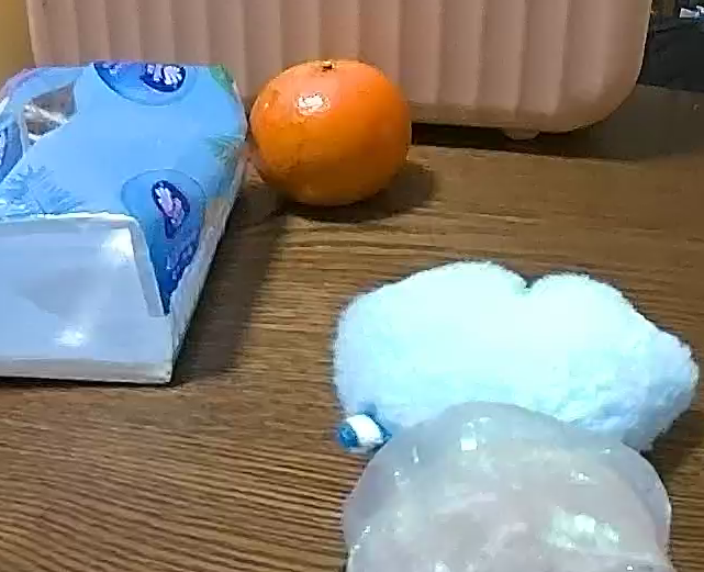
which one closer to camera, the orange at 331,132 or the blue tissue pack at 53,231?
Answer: That's the blue tissue pack.
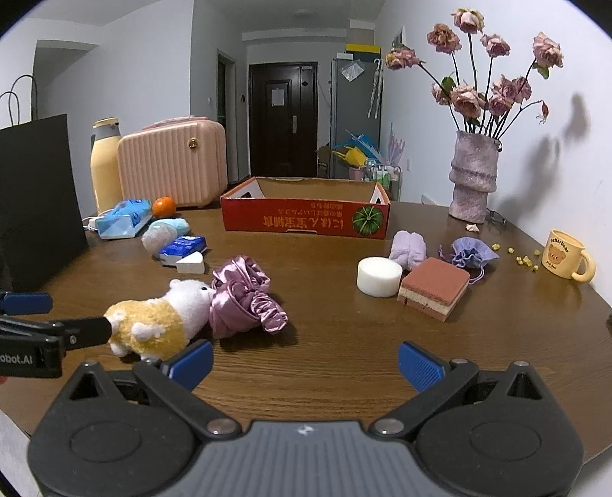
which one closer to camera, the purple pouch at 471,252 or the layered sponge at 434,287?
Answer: That's the layered sponge.
